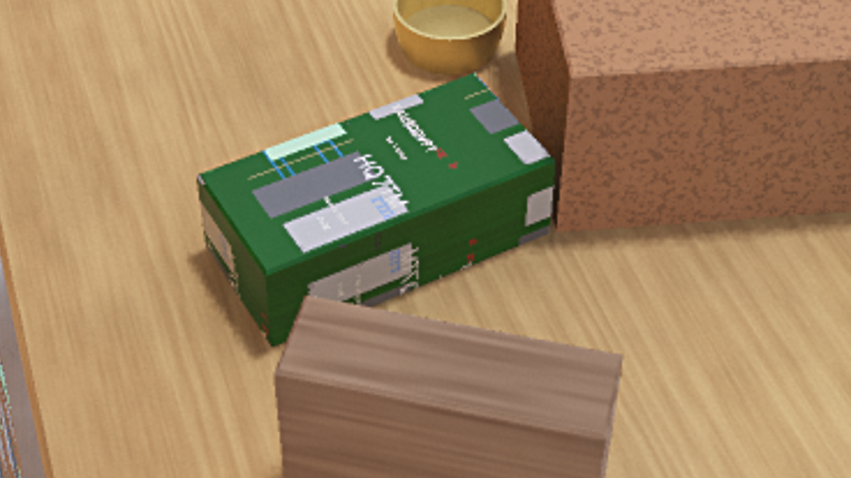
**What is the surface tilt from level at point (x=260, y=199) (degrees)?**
0

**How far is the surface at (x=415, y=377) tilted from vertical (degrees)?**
90

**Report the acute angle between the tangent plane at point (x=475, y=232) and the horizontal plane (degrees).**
90

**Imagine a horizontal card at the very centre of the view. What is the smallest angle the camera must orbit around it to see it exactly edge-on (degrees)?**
45

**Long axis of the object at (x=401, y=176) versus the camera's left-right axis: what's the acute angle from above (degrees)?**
30

